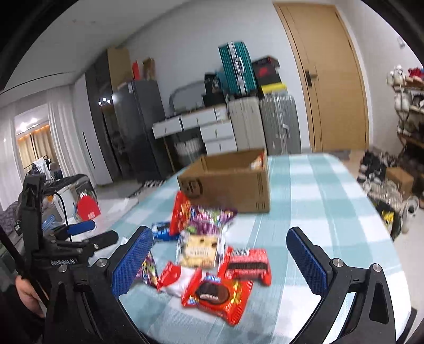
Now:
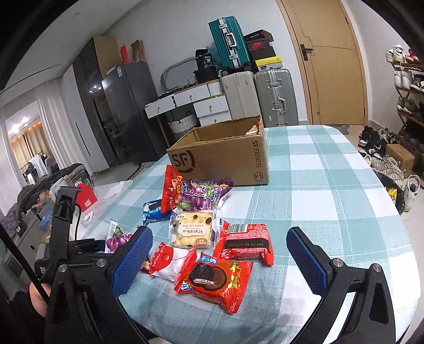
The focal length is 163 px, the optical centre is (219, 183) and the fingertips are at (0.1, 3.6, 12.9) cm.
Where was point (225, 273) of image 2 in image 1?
[228, 290]
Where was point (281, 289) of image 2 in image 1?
[278, 305]
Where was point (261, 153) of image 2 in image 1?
[264, 184]
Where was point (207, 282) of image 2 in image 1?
[212, 297]
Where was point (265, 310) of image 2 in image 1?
[263, 323]
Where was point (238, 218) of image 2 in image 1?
[241, 244]
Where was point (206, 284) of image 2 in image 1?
[211, 299]
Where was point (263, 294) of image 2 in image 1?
[261, 310]
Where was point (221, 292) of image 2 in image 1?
[224, 306]
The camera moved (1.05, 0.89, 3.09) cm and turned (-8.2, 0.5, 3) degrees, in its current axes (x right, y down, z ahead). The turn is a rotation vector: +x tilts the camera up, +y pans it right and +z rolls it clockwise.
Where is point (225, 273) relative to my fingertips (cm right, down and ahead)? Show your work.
In image 1: (228, 290)
Lens distortion: too large to triangulate
Depth by eye ≈ 17.1 cm
Right of the camera ≈ 0.7 cm
Down from the camera ≈ 10.6 cm
From the fingertips = (right, down, depth) - fingertips = (0.7, 10.6, 17.1) - (0.1, 3.6, 12.9) = (0.6, 7.0, 4.2) cm
Would the fingertips close on that exact spot? no
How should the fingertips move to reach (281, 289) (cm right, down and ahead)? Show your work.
In image 1: (278, 305)
Lens distortion: too large to triangulate
Depth by eye ≈ 15.6 cm
Right of the camera ≈ 7.5 cm
Down from the camera ≈ 12.7 cm
From the fingertips = (right, down, depth) - fingertips = (7.5, 12.7, 15.6) - (0.1, 3.6, 12.9) = (7.4, 9.1, 2.7) cm
Would the fingertips close on that exact spot? no
